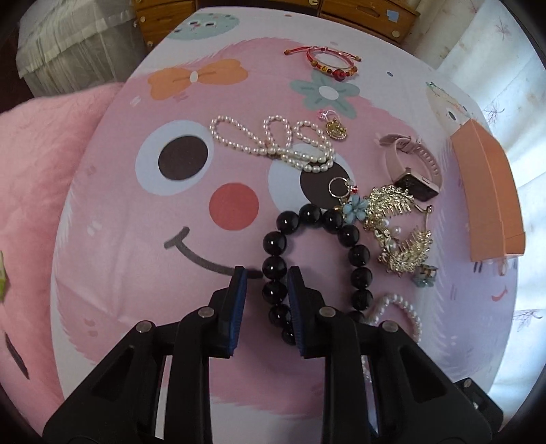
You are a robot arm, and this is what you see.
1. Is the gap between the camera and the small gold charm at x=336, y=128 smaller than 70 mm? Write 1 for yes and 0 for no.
0
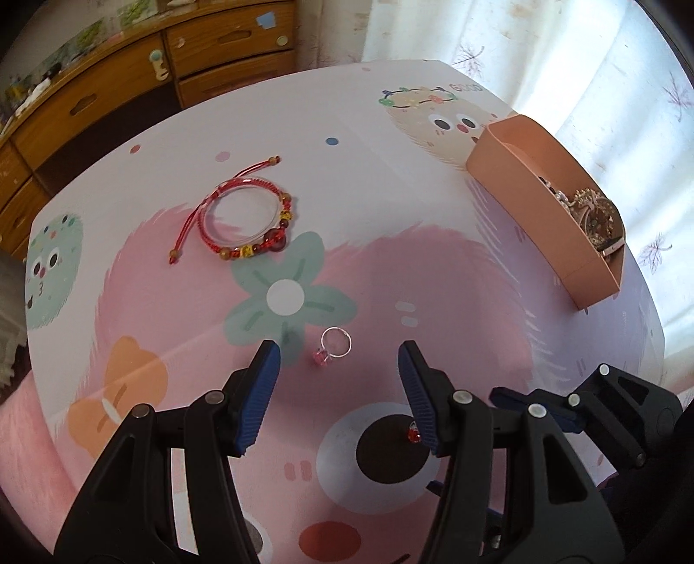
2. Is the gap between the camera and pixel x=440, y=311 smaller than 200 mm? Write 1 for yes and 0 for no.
1
